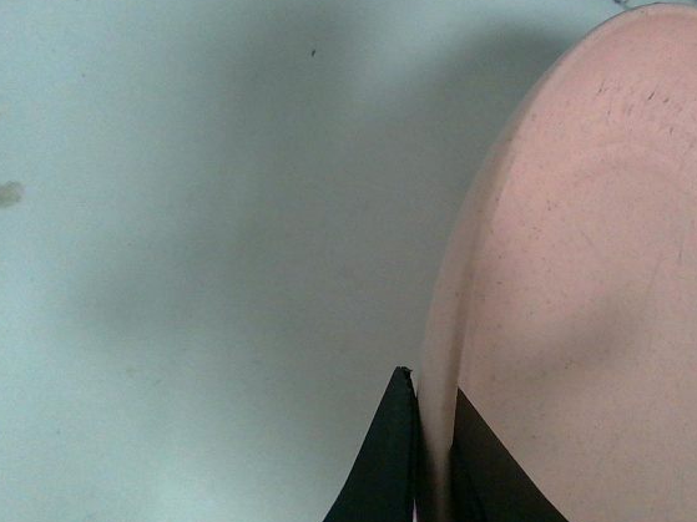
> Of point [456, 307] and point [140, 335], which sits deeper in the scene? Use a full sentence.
Of point [456, 307] and point [140, 335], the camera is farther from point [140, 335].
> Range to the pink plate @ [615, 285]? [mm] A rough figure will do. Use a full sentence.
Along the camera's viewing axis, the pink plate @ [615, 285] is 148 millimeters out.
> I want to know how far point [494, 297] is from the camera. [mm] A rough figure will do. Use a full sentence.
The camera sees point [494, 297] at a depth of 125 millimeters.
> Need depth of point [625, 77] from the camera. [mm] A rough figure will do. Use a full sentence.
Point [625, 77] sits 146 millimeters from the camera.
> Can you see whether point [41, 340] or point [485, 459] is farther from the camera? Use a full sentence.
Comparing point [485, 459] and point [41, 340], the more distant object is point [41, 340].
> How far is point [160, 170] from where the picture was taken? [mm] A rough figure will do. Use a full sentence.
The z-distance from the camera to point [160, 170] is 172 millimeters.
